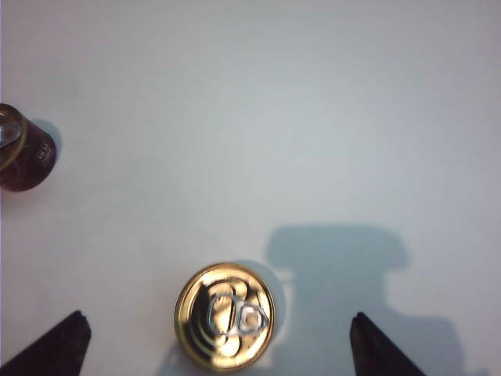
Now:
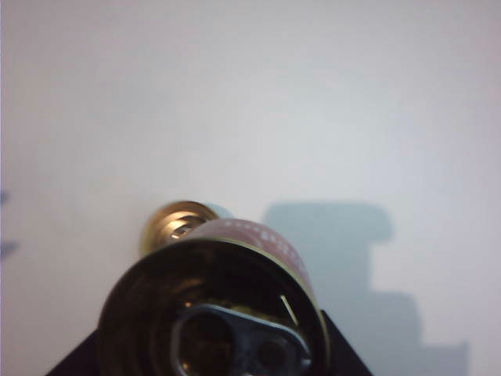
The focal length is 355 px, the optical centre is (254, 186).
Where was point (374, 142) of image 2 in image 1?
[181, 47]
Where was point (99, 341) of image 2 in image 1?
on the gripper
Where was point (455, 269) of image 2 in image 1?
[251, 131]
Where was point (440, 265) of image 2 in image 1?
[239, 131]
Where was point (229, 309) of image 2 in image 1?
moved
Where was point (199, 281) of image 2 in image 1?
moved
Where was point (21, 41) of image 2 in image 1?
out of view
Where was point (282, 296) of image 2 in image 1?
moved
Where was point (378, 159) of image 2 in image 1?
[185, 60]
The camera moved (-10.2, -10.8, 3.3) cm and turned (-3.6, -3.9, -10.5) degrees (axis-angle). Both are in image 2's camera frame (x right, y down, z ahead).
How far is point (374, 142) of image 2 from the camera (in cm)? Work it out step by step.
In image 1: (181, 47)
Lens distortion: small
Without the rotation = (181, 47) rotated by (3.6, 3.9, 10.5) degrees = (233, 13)
Parallax in x = 233 − 374 = -141 px
Pixels from centre = 233 − 254 = -21 px
Depth = (focal length × move right − pixels from centre × move ahead) ÷ parallax = (355 × (-10.2) − (-21) × 3.3) ÷ (-141) = (-3621 − (-69.3)) ÷ (-141) = -3551.7 ÷ (-141) = 25.2 cm
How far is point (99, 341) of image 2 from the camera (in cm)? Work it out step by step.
In image 1: it moves with the camera, so can't triangulate
Depth ≈ 7.9 cm
